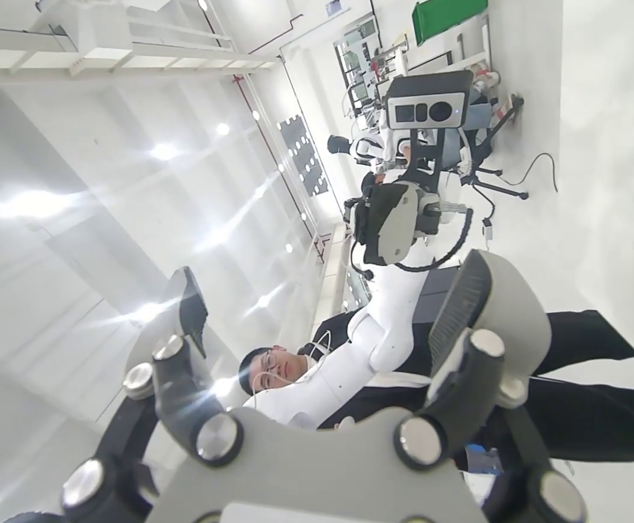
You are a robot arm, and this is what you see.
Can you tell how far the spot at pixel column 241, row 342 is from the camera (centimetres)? about 564 cm
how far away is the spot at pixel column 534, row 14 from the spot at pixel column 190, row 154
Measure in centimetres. about 552 cm
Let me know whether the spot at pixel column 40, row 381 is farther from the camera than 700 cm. no
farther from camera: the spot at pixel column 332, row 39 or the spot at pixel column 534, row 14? the spot at pixel column 332, row 39
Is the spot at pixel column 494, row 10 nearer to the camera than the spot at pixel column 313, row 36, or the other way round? the spot at pixel column 494, row 10
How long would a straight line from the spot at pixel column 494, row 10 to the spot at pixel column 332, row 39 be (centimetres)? about 503 cm
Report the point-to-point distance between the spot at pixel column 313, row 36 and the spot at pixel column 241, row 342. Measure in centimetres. about 681 cm
